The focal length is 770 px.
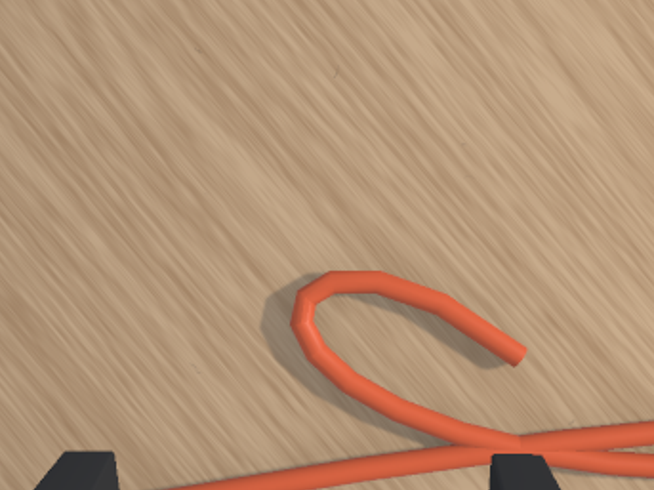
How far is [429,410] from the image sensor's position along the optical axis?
0.19 meters

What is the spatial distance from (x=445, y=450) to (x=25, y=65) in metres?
0.14

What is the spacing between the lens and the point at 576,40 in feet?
0.63

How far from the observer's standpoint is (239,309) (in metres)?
0.19

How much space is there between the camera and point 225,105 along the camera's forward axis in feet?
0.64

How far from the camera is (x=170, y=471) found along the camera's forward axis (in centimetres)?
19.4

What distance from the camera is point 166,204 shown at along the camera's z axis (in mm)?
195

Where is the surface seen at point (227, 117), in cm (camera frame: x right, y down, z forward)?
(-2.5, -3.2, 19.5)

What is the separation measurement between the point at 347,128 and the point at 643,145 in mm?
74

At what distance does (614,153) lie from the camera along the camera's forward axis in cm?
19.1

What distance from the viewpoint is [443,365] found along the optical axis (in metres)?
0.19

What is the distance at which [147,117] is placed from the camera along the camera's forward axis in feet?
0.64

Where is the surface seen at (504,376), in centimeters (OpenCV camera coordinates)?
(4.4, 3.3, 19.1)

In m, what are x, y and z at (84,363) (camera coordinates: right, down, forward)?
(-0.061, 0.030, 0.195)
